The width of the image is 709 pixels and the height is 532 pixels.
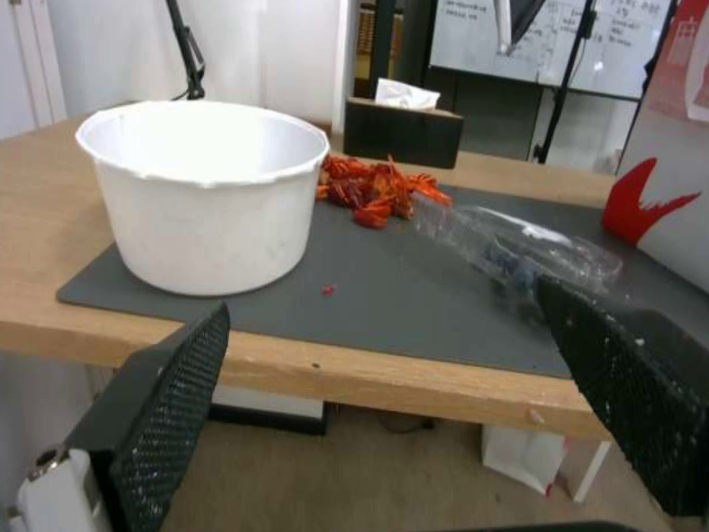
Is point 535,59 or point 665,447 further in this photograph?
point 535,59

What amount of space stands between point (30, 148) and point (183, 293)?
1.488 feet

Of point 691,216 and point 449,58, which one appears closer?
point 691,216

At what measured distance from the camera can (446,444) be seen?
125.0 cm

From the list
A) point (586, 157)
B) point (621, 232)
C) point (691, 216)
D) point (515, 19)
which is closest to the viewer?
point (691, 216)

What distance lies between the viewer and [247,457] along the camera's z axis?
112.5 cm

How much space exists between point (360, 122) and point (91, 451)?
0.70 metres

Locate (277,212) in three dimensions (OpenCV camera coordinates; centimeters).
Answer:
(-6.6, -3.4, 31.7)

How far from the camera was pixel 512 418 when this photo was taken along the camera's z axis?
0.29m

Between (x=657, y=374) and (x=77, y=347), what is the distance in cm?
34.7

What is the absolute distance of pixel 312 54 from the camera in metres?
0.80

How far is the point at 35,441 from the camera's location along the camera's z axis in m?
0.94

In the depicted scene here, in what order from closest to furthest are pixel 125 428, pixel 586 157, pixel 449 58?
pixel 125 428 → pixel 449 58 → pixel 586 157

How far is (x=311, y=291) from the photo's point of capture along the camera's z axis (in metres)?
0.36

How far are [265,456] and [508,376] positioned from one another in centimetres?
99.4

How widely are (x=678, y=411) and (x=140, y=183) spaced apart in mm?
305

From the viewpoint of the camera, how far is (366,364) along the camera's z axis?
0.961ft

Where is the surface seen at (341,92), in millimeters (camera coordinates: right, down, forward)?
(-29, -290, 822)

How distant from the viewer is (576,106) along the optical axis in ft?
9.08

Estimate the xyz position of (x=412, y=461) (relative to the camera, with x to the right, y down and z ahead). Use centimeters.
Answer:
(18.6, 47.1, 118.5)

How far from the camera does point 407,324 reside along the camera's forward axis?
338mm

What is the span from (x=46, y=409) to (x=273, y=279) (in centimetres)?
93.5

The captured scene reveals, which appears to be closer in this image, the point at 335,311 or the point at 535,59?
the point at 335,311
